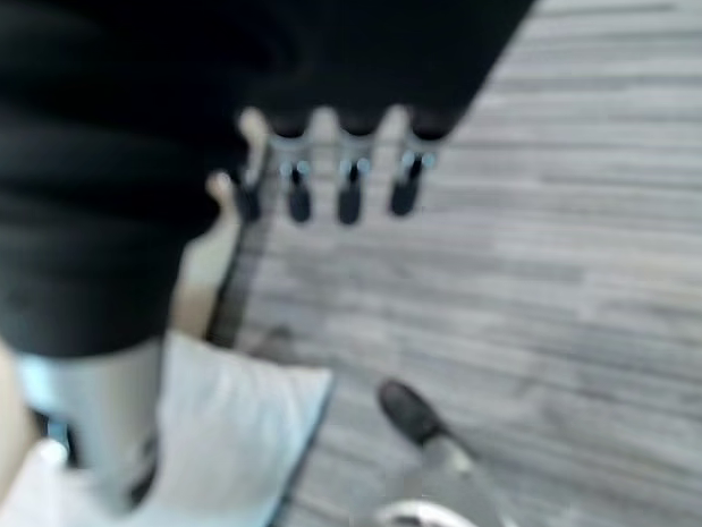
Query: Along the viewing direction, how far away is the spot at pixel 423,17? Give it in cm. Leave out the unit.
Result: 6.6
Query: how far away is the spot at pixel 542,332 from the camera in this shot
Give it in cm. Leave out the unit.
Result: 55.1
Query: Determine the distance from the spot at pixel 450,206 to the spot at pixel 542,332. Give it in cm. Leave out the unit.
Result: 25.5
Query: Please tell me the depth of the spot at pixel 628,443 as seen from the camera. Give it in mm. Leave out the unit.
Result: 479
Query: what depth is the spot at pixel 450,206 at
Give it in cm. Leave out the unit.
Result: 65.7
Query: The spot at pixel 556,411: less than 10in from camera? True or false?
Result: false
